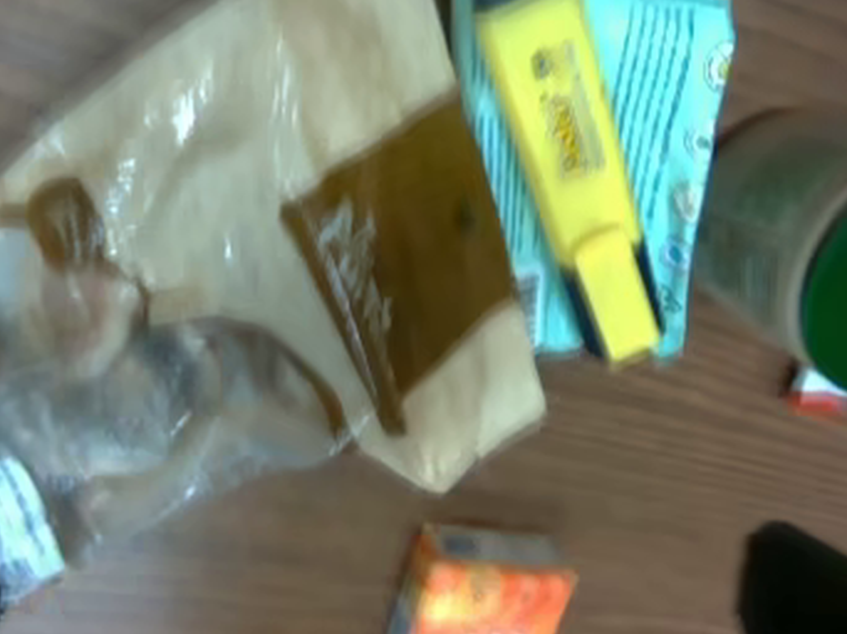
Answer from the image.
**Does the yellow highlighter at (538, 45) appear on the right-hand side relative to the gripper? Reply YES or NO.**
YES

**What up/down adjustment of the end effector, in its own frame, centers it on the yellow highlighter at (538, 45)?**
up: 3.9cm

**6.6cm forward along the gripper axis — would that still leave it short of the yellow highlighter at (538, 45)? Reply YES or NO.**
YES

